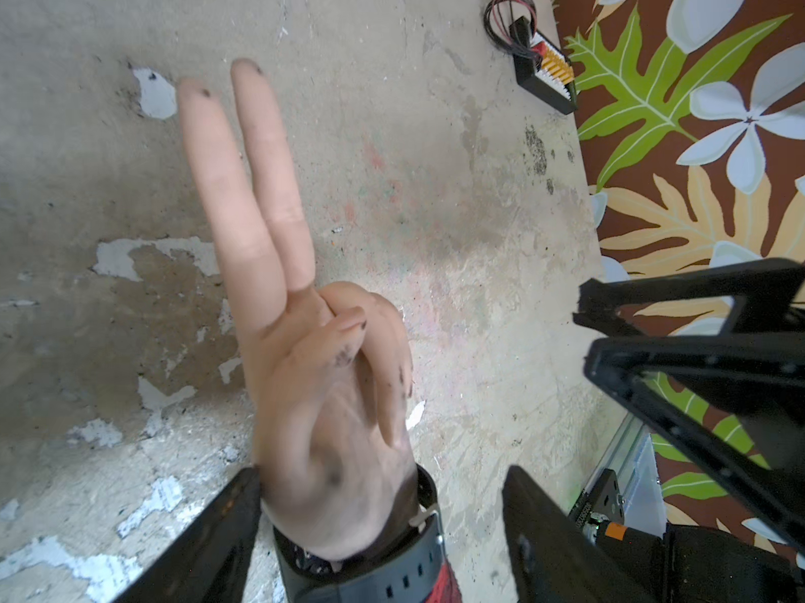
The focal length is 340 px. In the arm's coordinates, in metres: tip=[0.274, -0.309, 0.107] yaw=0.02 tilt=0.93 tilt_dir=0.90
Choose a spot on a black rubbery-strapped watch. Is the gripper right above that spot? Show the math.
Black rubbery-strapped watch: at (397, 578)
Going straight down, the gripper lands at: (257, 436)
Error right in the image ≈ 0.026 m
Error up in the image ≈ -0.039 m
Image right, in the arm's axes = (cos(yaw), sin(yaw)) = (cos(0.02), sin(0.02)) = (1.000, 0.020)
Image up, in the arm's axes = (-sin(yaw), cos(yaw)) = (-0.020, 1.000)
Move = error right · image right + error up · image up = 0.026 · (1.000, 0.020) + (-0.039) · (-0.020, 1.000) = (0.027, -0.038) m
New position = tip + move = (0.274, -0.309) + (0.027, -0.038) = (0.301, -0.347) m
Distance to move = √(0.027² + (-0.038)²) = 0.047 m
Lined up (within 0.02 m)? 0.047 ≥ 0.02, so no
